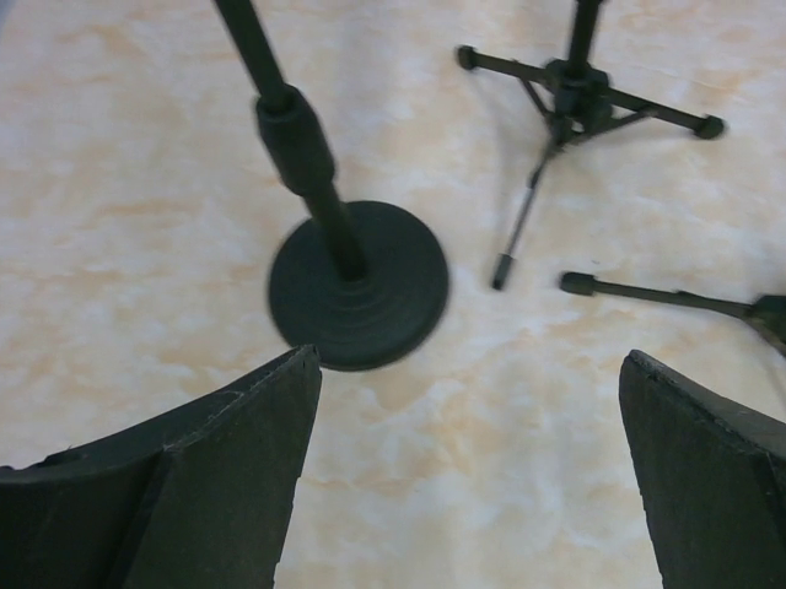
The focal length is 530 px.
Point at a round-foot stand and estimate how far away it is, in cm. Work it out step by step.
Position in the image: (366, 318)
Edges: (275, 322), (443, 251)
Size in the image = √((443 − 275)² + (322 − 251)²) = 182 px
Real size ≈ 10.5 cm
Distance from the camera = focal length × real size / size in the image = 530 × 10.5 / 182 = 30.6 cm
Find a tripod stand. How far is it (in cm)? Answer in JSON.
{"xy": [580, 117], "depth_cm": 30.4}
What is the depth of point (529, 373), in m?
0.302
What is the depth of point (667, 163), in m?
0.360
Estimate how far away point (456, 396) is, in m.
0.297
